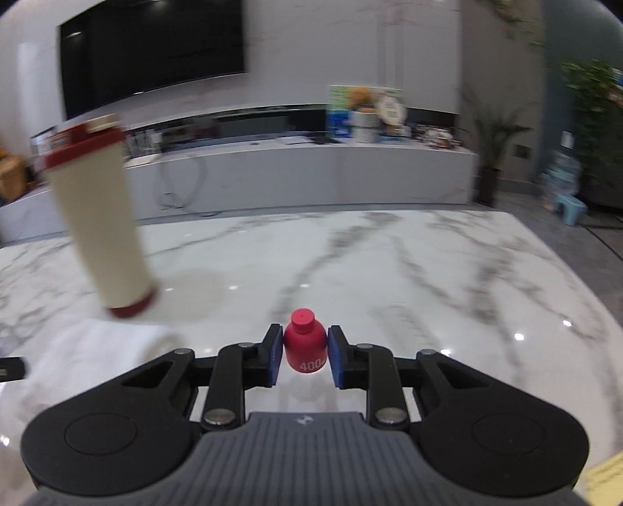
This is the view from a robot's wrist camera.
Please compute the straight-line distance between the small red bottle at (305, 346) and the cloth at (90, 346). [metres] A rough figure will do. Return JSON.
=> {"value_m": 0.22}
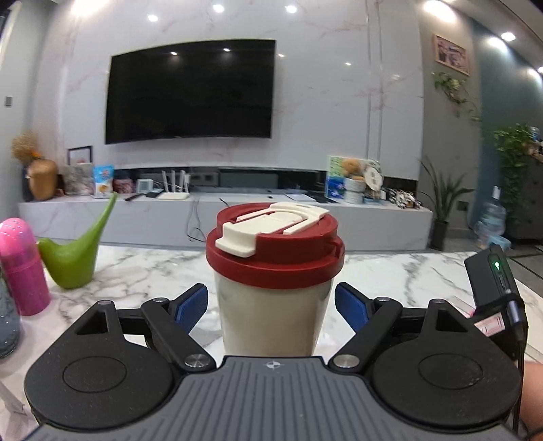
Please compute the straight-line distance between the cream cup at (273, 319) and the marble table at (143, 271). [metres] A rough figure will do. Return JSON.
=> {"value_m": 0.40}
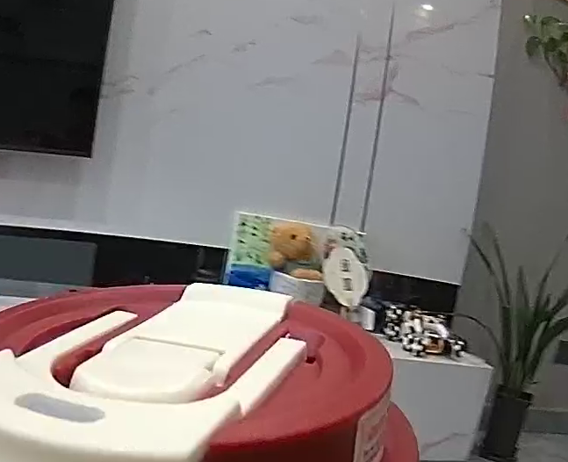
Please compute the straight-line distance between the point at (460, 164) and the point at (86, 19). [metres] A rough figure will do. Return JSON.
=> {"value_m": 1.14}
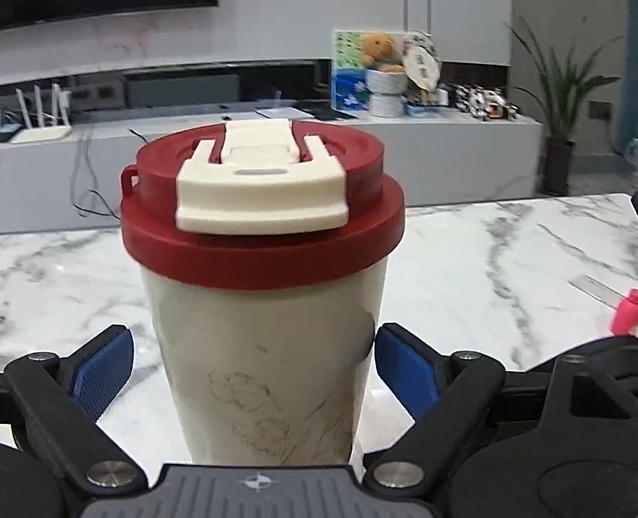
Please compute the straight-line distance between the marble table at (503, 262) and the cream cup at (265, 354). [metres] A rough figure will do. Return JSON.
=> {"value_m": 0.41}
